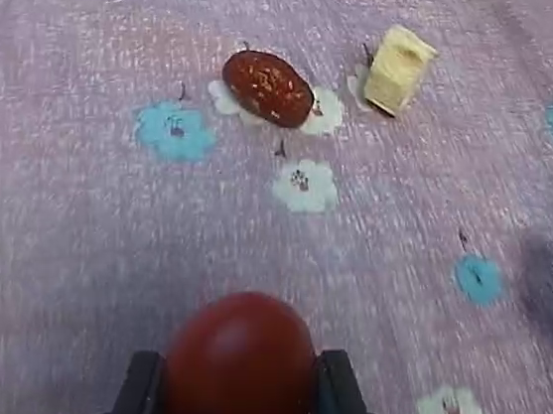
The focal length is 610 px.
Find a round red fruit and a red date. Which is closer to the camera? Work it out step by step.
Round red fruit: pixel (239, 387), depth: about 10.3 cm
Red date: pixel (267, 87), depth: about 18.1 cm
Comparison: 10.3 < 18.1
Closer: round red fruit
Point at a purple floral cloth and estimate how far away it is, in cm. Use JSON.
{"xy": [68, 82], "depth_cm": 18.3}
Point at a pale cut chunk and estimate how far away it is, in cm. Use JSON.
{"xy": [400, 69], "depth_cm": 18.9}
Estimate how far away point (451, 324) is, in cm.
17.0
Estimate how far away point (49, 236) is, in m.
0.157
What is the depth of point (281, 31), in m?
0.213
